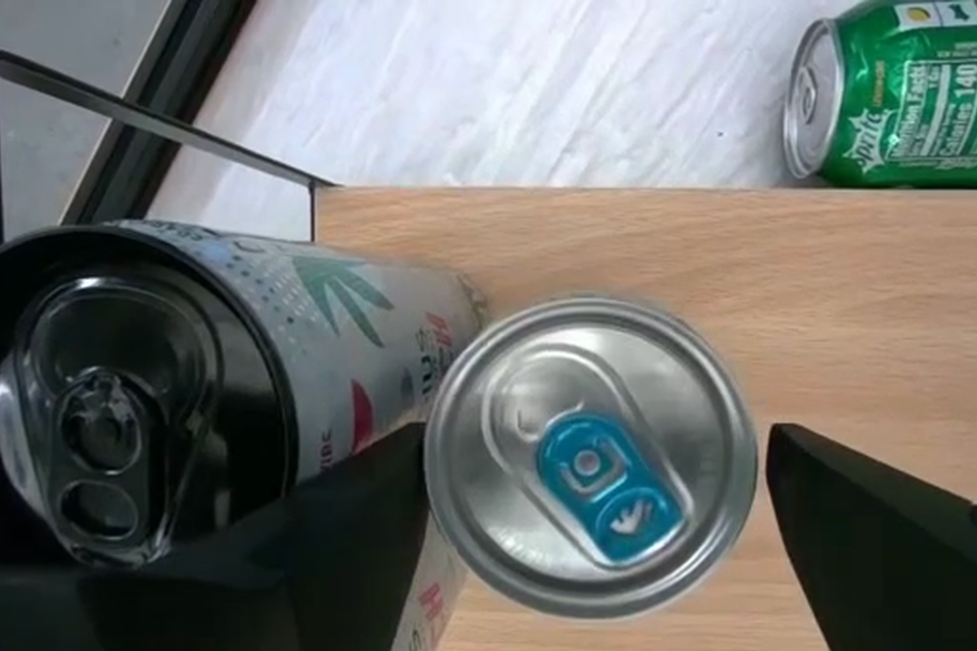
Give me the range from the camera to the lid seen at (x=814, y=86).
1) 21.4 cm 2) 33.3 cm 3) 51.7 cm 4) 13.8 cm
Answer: 1
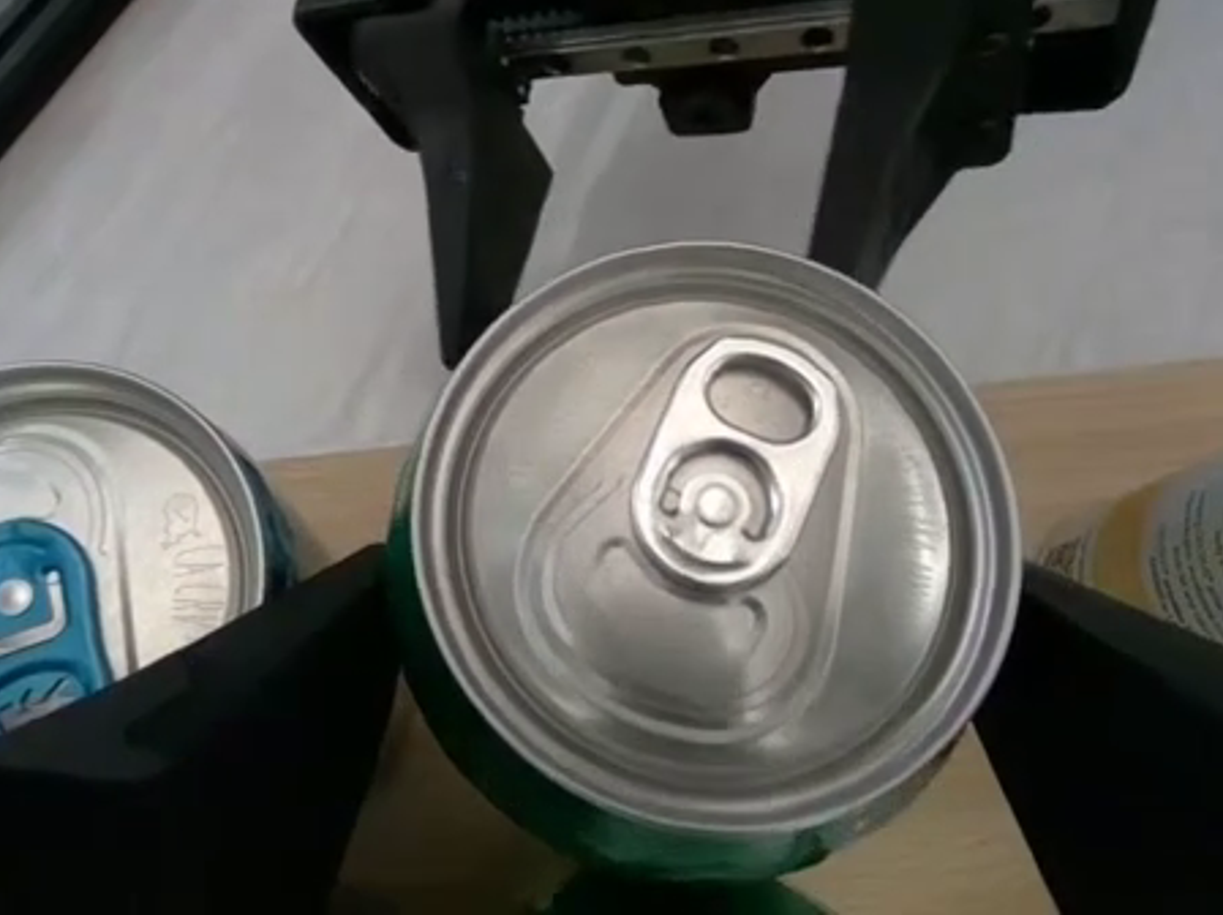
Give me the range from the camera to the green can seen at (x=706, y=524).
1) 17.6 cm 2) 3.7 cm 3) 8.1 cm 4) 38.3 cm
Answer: 3
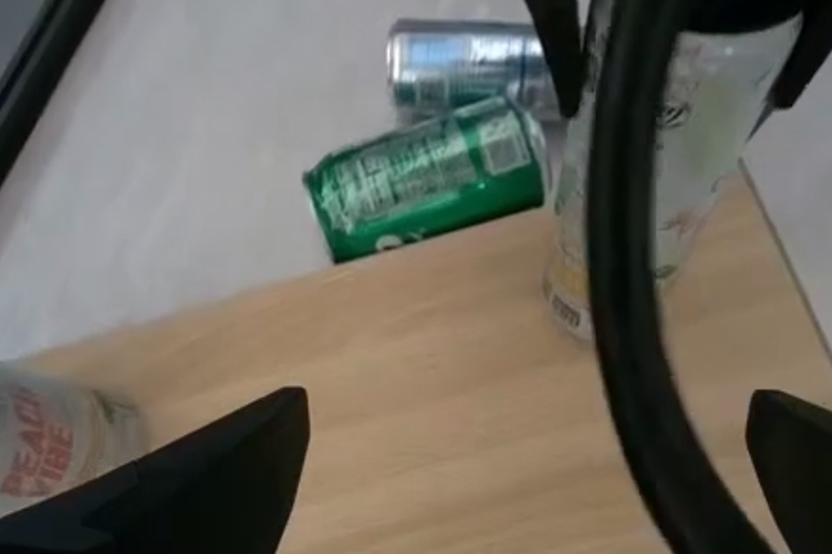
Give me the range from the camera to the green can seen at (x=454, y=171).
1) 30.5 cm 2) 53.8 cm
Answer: 1
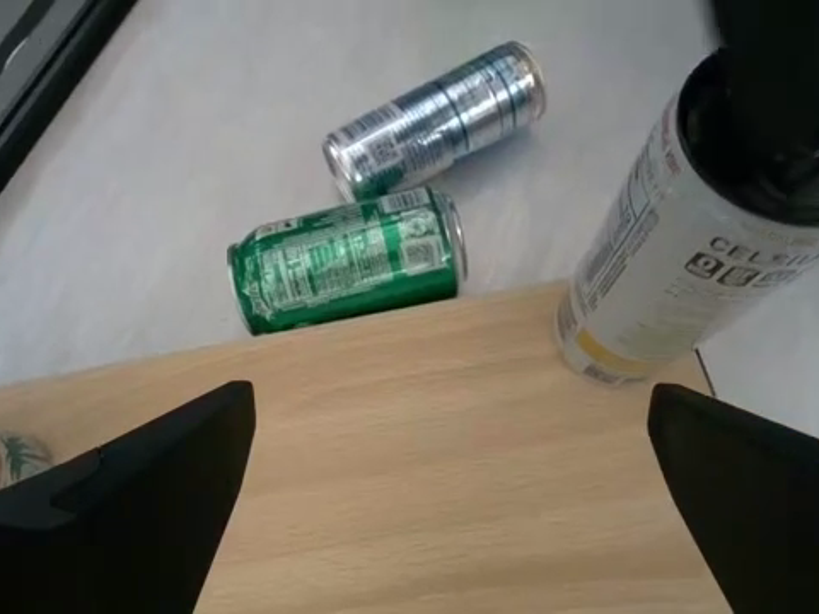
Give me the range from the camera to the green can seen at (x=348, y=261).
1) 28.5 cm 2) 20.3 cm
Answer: 1
